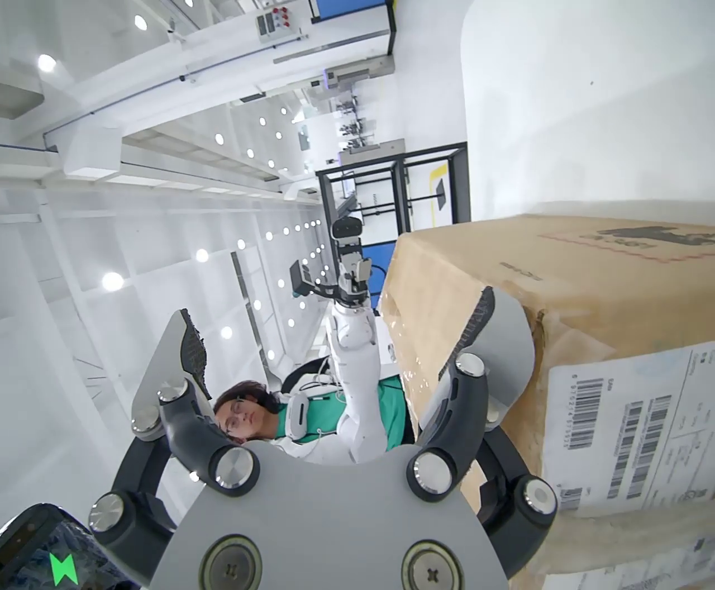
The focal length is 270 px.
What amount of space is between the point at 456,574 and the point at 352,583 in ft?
0.079

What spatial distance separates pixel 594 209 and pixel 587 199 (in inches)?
0.47

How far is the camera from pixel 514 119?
0.313m

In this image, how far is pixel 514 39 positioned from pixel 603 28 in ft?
0.442

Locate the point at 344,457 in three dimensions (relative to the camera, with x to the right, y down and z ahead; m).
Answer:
(0.004, 0.421, 0.652)

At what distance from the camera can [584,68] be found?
0.196m

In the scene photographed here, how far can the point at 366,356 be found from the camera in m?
0.601

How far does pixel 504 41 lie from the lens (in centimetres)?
28.9

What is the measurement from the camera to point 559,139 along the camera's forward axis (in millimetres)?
247

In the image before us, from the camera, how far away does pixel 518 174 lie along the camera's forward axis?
32.9 cm

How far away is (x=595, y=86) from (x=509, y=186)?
170 millimetres

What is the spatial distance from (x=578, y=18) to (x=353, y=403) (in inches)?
27.43

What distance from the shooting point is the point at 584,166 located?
0.735 feet

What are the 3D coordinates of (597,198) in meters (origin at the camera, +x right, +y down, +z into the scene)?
(0.225, -0.078, 0.218)

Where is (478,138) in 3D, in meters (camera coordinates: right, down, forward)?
(0.219, -0.239, 0.417)

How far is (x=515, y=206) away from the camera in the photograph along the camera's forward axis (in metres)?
0.351

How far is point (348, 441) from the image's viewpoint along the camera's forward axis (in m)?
0.659
